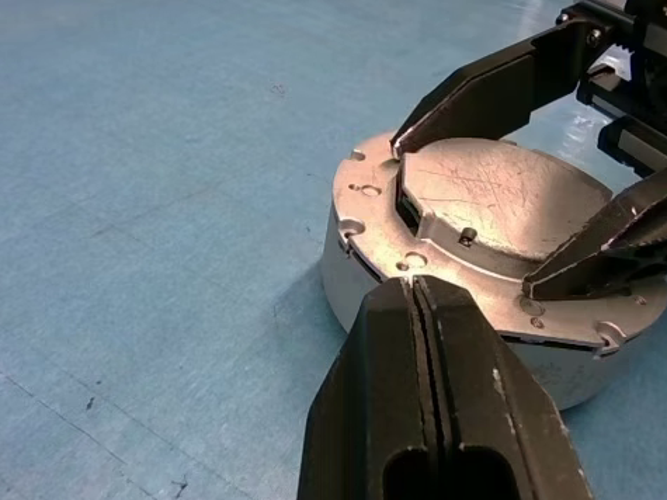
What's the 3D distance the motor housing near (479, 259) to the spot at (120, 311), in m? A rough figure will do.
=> Estimated: 0.09 m.
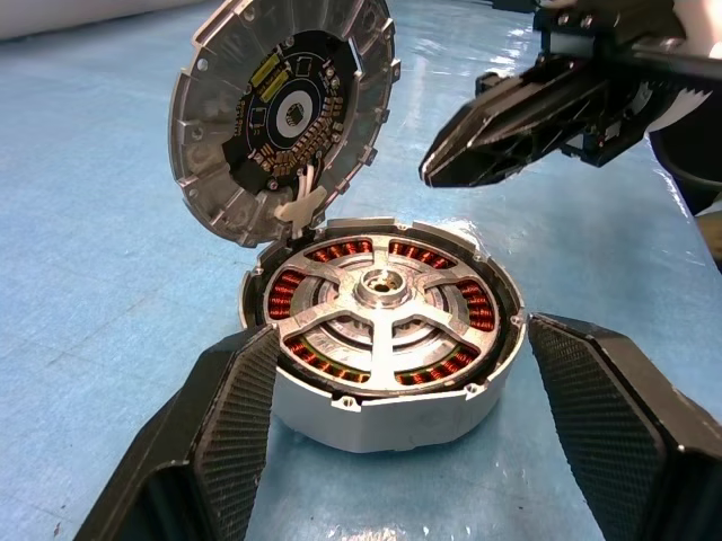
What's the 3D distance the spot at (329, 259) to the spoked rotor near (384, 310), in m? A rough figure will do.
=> Estimated: 0.04 m.
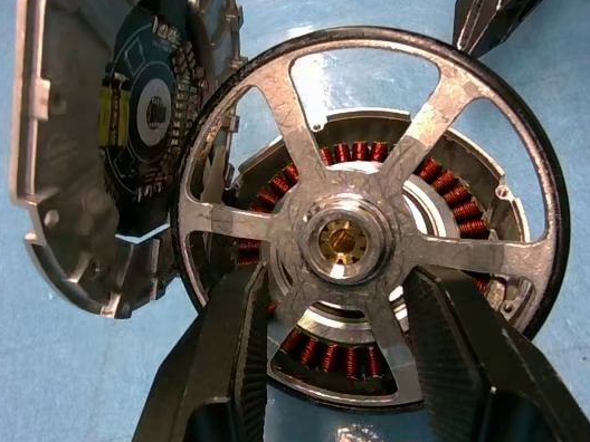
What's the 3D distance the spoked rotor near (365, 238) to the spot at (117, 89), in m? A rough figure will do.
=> Estimated: 0.06 m.
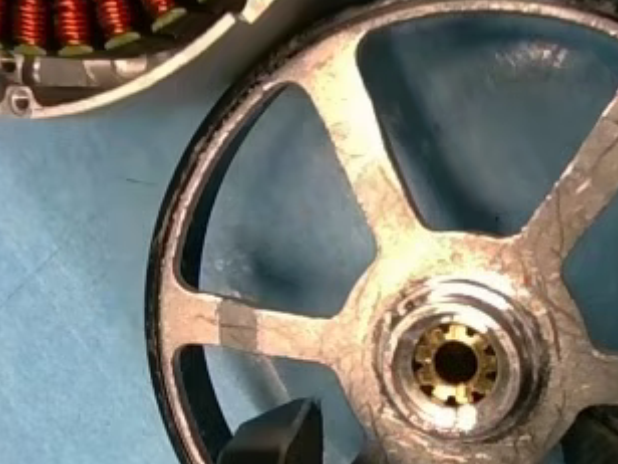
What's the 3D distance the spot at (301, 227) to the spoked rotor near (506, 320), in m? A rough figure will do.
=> Estimated: 0.04 m.
